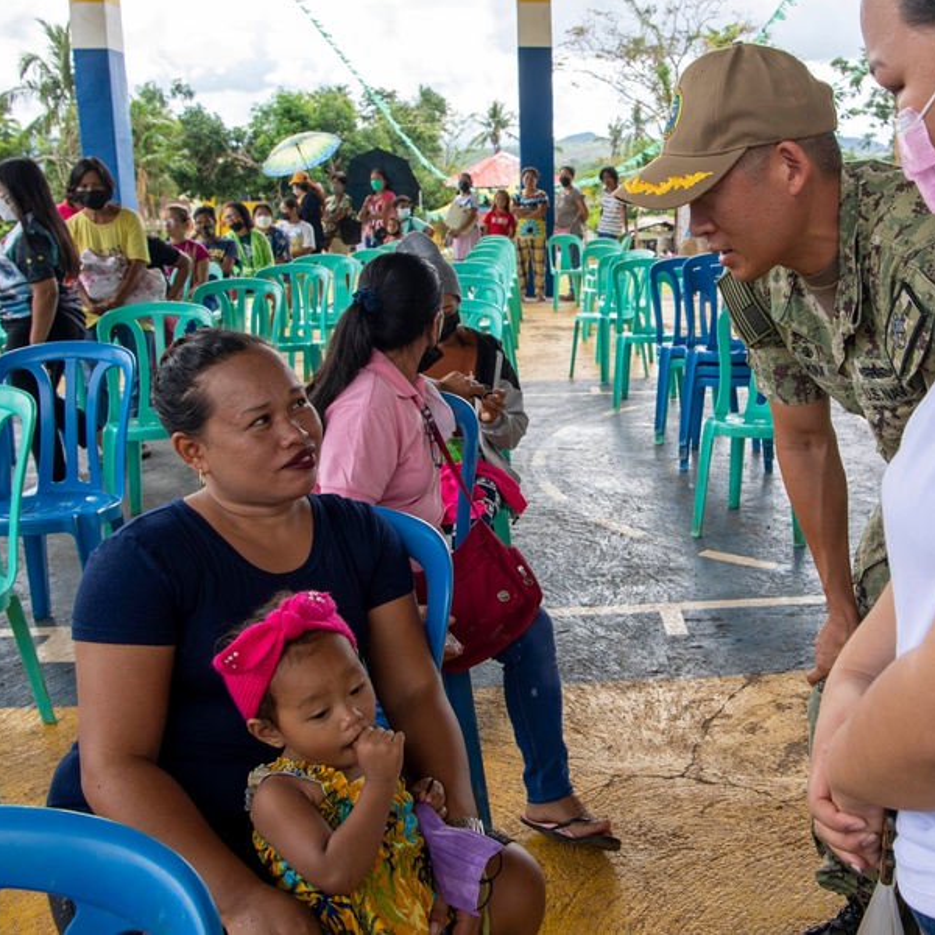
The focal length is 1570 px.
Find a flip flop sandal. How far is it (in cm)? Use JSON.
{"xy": [574, 840], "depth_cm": 268.5}
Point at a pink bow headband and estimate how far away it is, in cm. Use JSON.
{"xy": [270, 645], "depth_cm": 184.6}
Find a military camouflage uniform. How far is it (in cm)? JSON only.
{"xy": [868, 342], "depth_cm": 216.8}
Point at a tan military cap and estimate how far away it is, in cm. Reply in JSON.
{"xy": [730, 120], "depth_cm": 210.6}
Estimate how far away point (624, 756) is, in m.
3.04
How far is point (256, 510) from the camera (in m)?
2.08
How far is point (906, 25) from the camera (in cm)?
135.0
